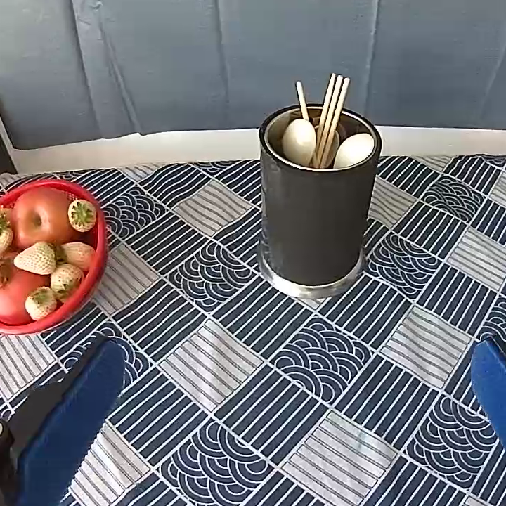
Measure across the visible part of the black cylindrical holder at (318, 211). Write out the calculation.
Real size: about 9.5 cm
Edges: (263, 202), (370, 203)
Size in the image = sqrt((370 - 263)^2 + (203 - 202)^2) = 107 px
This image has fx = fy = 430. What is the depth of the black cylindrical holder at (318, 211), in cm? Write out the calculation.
Depth = focal length * real size / size in the image = 430 * 9.5 / 107 = 38.2 cm
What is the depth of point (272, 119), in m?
0.386
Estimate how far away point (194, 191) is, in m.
0.547
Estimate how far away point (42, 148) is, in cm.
61.9
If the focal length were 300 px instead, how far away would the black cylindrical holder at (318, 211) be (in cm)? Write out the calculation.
Depth = focal length * real size / size in the image = 300 * 9.5 / 107 = 26.6 cm
